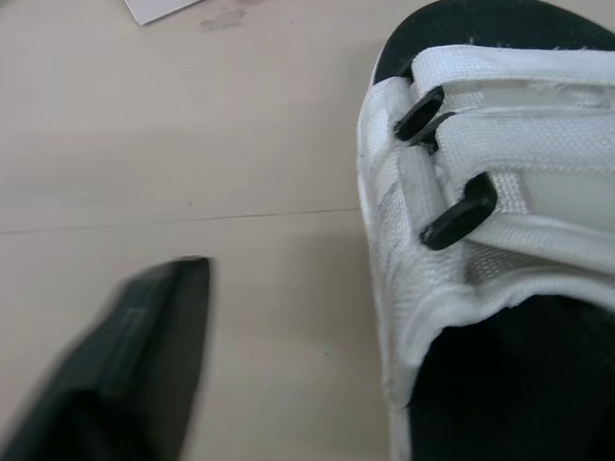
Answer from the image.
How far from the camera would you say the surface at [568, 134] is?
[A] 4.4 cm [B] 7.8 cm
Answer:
B
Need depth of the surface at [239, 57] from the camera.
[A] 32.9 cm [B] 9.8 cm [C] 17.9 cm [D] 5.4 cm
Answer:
C
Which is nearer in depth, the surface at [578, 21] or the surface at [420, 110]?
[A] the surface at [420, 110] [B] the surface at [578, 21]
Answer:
A
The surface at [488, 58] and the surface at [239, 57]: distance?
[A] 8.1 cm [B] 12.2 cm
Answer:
B
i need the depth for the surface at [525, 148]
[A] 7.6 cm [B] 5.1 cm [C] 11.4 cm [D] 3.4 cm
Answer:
A
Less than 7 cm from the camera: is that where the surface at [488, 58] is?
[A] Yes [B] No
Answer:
B
